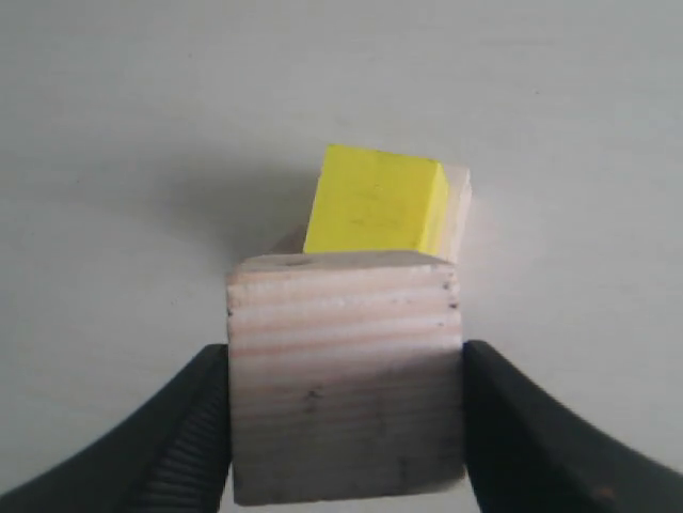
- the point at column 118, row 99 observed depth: 506 mm
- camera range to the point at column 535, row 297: 373 mm
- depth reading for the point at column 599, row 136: 377 mm
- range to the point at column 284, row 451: 76 mm
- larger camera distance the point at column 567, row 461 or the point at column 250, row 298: The point at column 250, row 298
